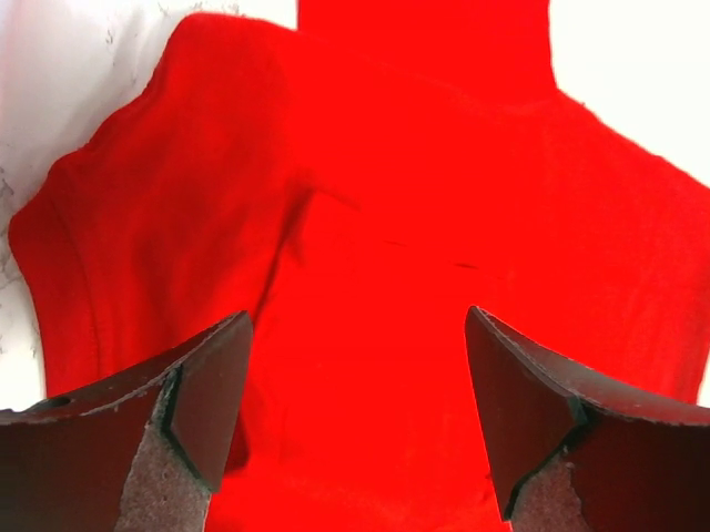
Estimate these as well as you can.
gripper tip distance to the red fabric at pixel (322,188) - 81 mm
